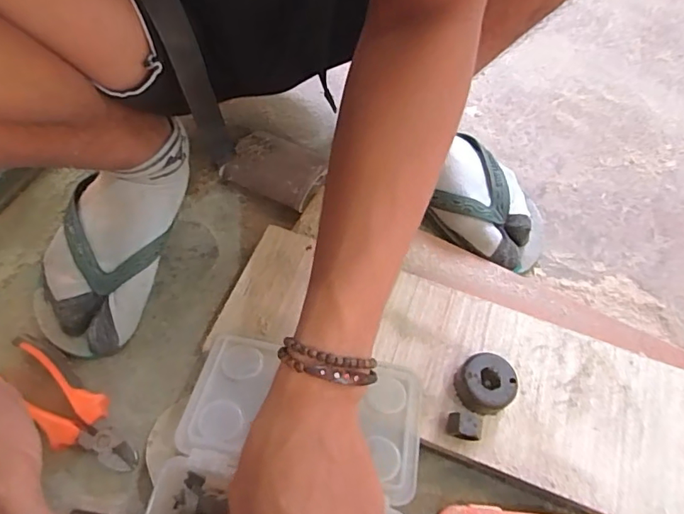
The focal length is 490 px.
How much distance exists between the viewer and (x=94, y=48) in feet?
0.891

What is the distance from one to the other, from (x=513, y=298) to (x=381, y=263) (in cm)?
21.8

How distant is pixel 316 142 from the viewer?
1.805 ft

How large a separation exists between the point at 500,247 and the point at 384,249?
8.98 inches

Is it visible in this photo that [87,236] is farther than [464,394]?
Yes

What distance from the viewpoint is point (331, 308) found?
260 mm

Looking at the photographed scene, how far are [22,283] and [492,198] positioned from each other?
451 millimetres

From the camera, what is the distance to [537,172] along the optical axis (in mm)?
550

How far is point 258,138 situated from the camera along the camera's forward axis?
1.698 feet

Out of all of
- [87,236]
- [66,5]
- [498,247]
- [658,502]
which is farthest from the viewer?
[498,247]

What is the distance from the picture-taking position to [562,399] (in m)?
0.382

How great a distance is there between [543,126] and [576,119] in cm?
4.3

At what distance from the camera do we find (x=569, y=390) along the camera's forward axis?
0.385 meters

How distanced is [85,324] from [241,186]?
199mm

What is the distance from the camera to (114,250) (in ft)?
1.366

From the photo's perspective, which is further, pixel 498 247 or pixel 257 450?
pixel 498 247

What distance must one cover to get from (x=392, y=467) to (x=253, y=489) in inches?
4.38

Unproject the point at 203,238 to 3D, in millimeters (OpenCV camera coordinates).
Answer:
(-139, -19, 483)

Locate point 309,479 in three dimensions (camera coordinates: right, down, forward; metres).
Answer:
(-0.017, 0.115, 0.254)

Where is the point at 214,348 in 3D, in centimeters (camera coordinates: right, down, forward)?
(-10.0, 7.0, 37.7)

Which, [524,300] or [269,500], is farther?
[524,300]

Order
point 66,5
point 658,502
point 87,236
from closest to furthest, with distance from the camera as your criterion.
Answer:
1. point 66,5
2. point 658,502
3. point 87,236

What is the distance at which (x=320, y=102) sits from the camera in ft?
1.936
